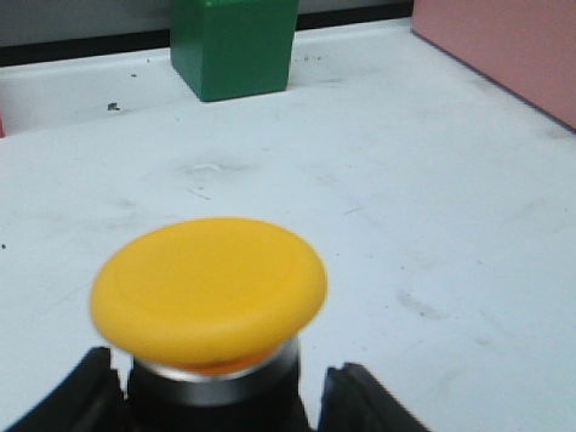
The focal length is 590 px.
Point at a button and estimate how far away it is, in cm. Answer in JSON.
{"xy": [206, 294], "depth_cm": 9.9}
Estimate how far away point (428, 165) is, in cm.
27.2
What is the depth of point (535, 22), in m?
0.296
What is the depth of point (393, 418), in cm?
9.3
